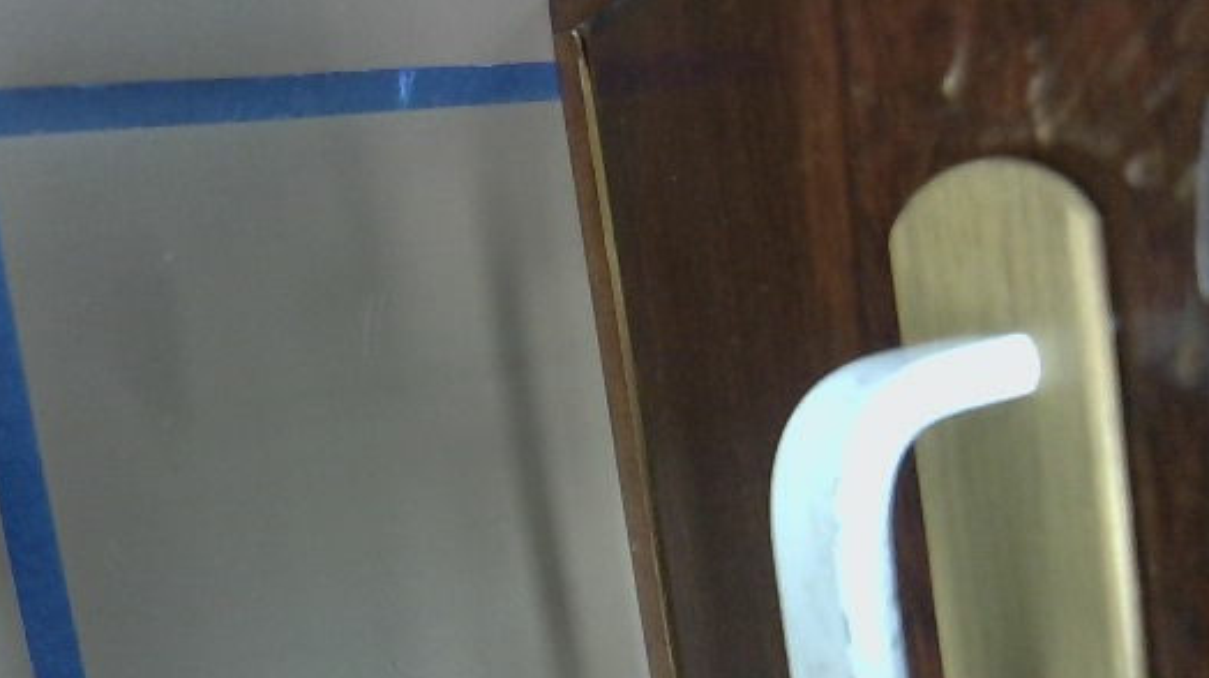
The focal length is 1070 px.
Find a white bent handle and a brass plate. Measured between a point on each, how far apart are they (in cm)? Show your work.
White bent handle: pixel (850, 434), depth ≈ 13.6 cm
Brass plate: pixel (997, 243), depth ≈ 15.1 cm
Gap across the image ≈ 3.8 cm
Depth gap = 15.1 - 13.6 = 1.5 cm
Distance = √(gap across the image² + depth gap²) = √(3.8² + 1.5²) = 4.1 cm
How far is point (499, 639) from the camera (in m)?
0.276
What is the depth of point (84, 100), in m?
0.232
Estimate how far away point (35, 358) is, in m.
0.231
